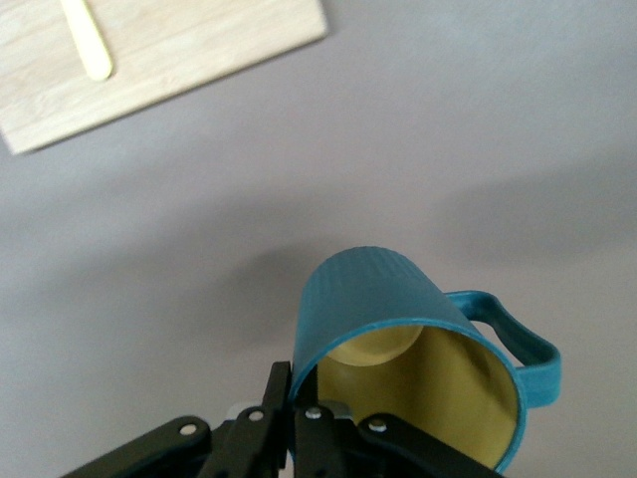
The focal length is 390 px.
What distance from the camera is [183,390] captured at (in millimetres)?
456

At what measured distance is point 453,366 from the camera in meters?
0.182

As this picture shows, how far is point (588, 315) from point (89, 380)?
1.846ft

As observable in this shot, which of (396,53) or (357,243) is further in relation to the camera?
(357,243)

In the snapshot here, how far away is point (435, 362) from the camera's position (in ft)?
0.639

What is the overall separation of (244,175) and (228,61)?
10.1cm

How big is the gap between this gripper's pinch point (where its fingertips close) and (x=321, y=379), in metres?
0.049

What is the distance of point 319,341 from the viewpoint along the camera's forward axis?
0.132 metres

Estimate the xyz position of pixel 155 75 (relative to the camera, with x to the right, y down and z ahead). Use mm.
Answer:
(-142, -143, 330)

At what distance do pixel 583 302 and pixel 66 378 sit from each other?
58.7 cm

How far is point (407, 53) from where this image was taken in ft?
1.051

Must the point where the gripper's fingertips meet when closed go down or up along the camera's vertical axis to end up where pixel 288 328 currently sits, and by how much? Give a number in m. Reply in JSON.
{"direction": "down", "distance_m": 0.035}

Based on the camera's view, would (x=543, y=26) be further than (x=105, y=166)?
No

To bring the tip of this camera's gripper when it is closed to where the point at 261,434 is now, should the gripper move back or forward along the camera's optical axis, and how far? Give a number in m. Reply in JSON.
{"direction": "back", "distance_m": 0.057}

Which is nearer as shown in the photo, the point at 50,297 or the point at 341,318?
the point at 341,318

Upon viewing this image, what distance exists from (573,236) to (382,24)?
257 millimetres

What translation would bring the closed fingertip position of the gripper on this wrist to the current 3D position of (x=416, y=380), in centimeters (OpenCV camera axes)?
(6.1, 1.3, 3.6)

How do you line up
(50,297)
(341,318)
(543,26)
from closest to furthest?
(341,318) → (543,26) → (50,297)

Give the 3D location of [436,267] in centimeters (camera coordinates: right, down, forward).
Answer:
(11.4, 2.6, 38.0)

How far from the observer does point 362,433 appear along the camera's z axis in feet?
0.351

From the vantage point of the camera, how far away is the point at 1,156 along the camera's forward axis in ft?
1.253

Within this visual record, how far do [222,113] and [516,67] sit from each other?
0.255 m

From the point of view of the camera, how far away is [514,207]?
1.157 ft

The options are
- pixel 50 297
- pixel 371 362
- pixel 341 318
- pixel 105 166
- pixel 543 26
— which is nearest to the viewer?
pixel 341 318

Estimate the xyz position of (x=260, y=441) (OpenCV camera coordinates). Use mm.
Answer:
(-16, 54, 102)

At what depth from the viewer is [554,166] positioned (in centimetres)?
33.7

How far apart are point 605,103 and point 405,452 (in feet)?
1.148
